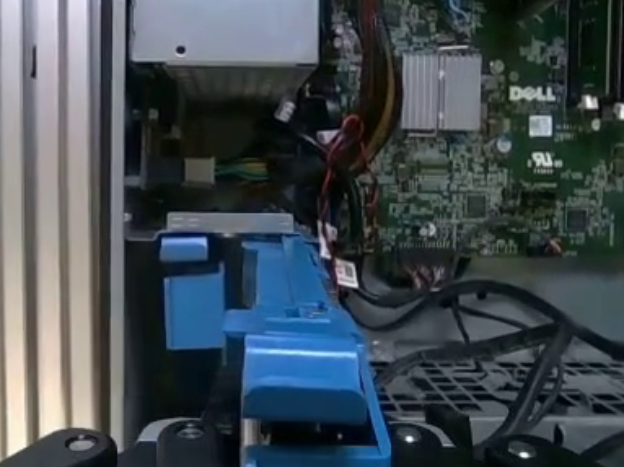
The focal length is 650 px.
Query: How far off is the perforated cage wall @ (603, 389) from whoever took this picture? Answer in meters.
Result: approx. 0.348 m
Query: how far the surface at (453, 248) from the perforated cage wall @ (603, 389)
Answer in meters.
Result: approx. 0.101 m
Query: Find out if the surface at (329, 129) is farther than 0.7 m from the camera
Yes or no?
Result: no
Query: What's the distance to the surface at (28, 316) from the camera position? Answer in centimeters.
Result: approx. 36.5 cm
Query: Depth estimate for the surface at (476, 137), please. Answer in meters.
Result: approx. 0.371 m
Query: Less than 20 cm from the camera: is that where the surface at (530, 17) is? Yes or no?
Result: no
